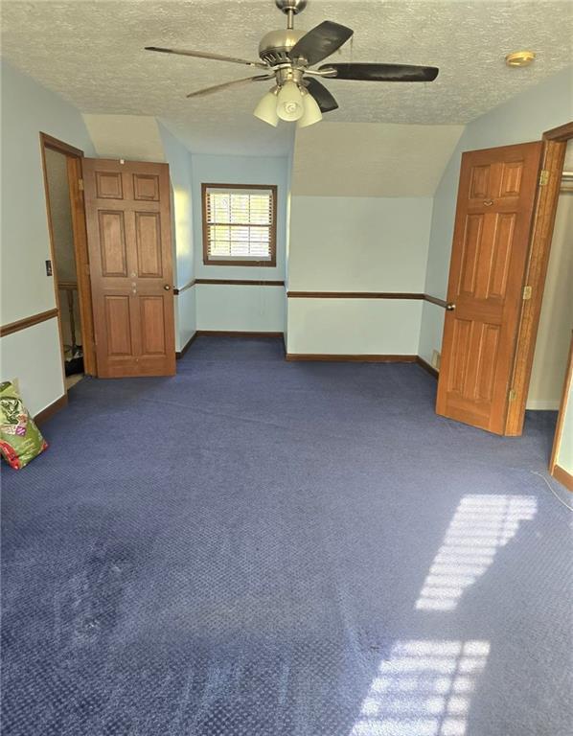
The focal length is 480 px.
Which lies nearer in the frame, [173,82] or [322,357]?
[173,82]

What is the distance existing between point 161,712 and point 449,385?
3.12 metres

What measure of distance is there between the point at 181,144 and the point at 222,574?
4994 mm

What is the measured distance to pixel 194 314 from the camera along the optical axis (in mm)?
6680

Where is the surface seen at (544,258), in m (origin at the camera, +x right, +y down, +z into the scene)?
(1.77, -0.75, 3.27)

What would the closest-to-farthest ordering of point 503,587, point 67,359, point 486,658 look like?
point 486,658, point 503,587, point 67,359

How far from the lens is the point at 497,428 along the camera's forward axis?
141 inches

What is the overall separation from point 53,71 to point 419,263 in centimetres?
388

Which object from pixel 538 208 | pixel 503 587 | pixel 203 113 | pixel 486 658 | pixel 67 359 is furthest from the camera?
pixel 67 359

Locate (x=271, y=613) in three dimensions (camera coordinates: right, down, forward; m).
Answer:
(-0.06, 0.97, 1.87)

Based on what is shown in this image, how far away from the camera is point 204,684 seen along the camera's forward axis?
157 centimetres

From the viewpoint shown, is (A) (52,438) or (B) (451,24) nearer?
(B) (451,24)

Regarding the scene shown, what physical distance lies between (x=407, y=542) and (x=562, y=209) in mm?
2964

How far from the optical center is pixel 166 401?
13.8 feet

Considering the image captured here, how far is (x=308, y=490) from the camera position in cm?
279

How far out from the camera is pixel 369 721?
4.84 ft

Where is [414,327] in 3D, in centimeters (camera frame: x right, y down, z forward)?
(150, -48, 560)

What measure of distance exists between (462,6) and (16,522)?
3.23 meters

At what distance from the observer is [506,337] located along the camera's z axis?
345cm

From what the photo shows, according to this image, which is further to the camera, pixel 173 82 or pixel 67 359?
pixel 67 359

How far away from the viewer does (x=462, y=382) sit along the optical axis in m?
3.82

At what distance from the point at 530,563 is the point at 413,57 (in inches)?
109

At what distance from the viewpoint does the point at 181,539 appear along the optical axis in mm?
2309
